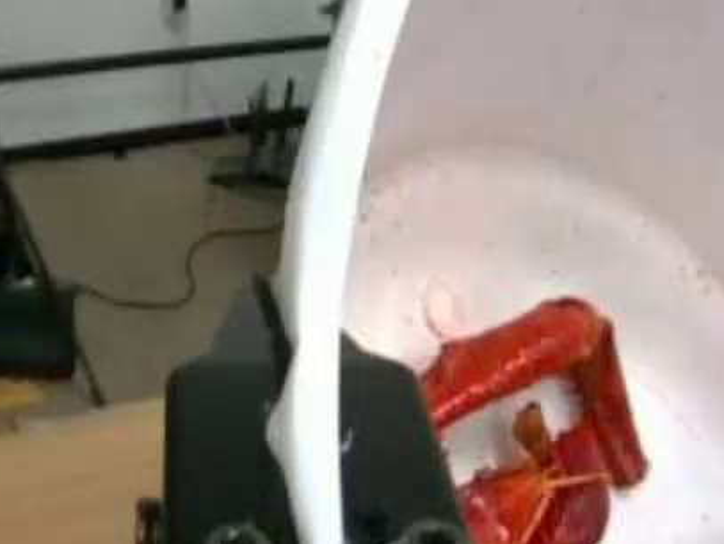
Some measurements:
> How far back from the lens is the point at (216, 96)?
310.2 centimetres
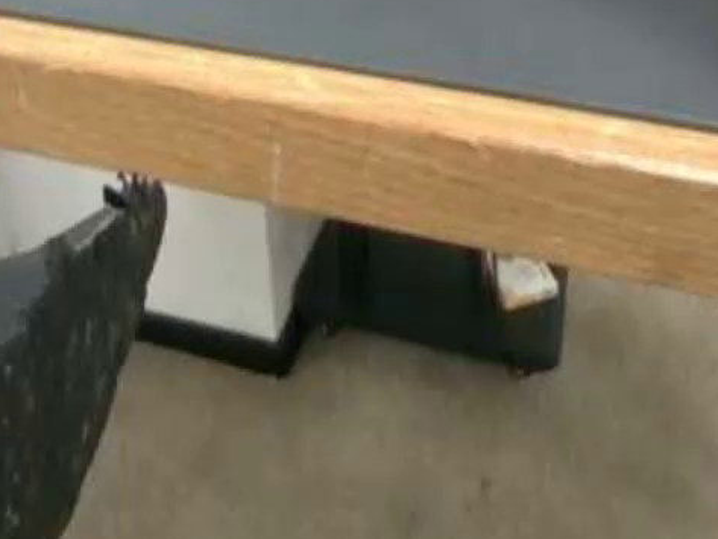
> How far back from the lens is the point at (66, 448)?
9.7 centimetres
